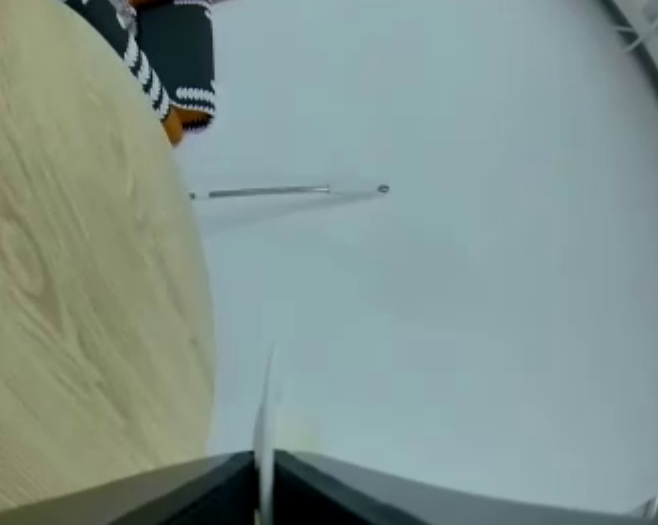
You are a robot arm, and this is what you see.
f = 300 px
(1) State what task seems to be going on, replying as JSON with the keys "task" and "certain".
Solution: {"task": "possibly approaching or picking up the thin metallic rod-like object", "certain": false}
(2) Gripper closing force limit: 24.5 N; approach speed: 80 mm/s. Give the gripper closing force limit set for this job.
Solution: 24.5 N
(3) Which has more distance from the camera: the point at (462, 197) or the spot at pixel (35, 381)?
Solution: point at (462, 197)
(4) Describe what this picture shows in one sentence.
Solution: A wrist or gripper camera looks over a plain white surface with a thin metallic rod-like object on it, beside a rounded pale wood-grain surface, with dark knitted-looking material with white patterns at the top left.
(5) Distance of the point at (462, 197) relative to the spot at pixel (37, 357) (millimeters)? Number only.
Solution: 982
